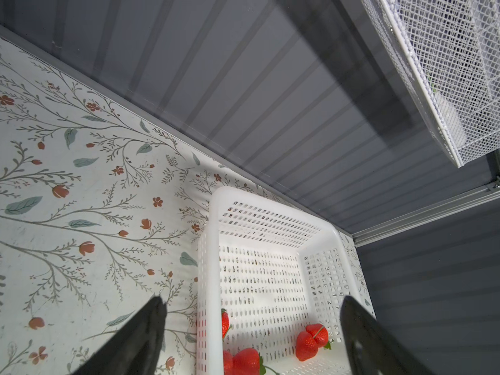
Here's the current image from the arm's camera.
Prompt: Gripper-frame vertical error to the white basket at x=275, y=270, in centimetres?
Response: down 25.8

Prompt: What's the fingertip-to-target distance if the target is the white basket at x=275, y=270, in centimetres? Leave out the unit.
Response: 37.0

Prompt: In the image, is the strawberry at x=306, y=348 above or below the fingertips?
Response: below

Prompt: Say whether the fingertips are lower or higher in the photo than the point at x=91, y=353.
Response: higher

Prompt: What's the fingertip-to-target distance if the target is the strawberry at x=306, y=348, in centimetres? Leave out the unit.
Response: 36.4

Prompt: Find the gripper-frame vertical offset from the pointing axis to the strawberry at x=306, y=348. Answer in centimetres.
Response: down 31.7

